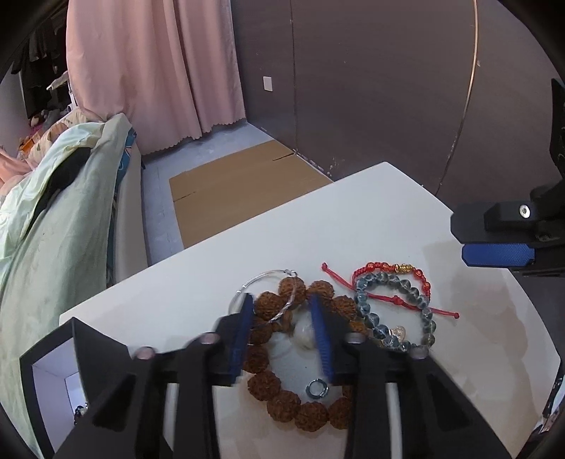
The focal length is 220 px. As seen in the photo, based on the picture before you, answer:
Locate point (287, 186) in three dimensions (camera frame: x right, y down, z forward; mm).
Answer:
(24, -250, 955)

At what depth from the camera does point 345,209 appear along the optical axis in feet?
0.655

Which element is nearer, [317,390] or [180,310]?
[317,390]

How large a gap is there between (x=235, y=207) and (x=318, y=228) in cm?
75.6

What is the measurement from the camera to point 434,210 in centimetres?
19.1

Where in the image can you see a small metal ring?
(317, 388)

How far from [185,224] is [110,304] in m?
0.761

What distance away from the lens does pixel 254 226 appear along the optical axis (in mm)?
196

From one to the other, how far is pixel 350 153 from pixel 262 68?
0.771m

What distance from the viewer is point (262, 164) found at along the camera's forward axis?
1.084 meters

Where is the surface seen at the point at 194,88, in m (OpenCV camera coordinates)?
(-0.563, -0.979, 1.045)

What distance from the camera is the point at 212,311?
0.480 ft

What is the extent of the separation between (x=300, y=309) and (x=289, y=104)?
109.4cm

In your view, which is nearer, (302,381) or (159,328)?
(302,381)

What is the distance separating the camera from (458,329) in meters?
0.117

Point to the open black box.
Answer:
[53,374]

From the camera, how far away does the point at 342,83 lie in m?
0.603

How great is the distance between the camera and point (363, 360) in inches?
2.48

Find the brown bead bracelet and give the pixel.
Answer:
[283, 357]

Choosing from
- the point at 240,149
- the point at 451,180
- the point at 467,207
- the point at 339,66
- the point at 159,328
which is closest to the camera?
the point at 467,207

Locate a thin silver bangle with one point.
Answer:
(263, 295)
